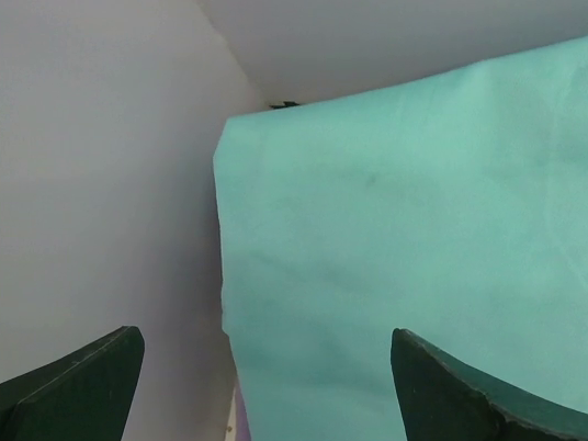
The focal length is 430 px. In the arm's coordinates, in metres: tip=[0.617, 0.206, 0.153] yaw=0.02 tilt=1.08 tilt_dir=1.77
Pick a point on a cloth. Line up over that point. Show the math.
Cloth: pixel (453, 207)
Going straight down, the gripper lands at: (326, 345)
Offset right in the picture ≈ 0.070 m
Offset up in the picture ≈ 0.071 m
Picture right, in the arm's axes = (cos(yaw), sin(yaw)) = (cos(0.02), sin(0.02)) = (1.000, 0.020)
Picture up, in the arm's axes = (-sin(yaw), cos(yaw)) = (-0.020, 1.000)
Move = offset right × picture right + offset up × picture up = 0.070 × (1.000, 0.020) + 0.071 × (-0.020, 1.000) = (0.069, 0.072) m
Target = tip + move = (0.617, 0.206) + (0.069, 0.072) = (0.686, 0.278) m
Distance to move = √(0.069² + 0.072²) = 0.100 m
Lined up before the move (within 0.02 m)? 0.100 ≥ 0.02, so no
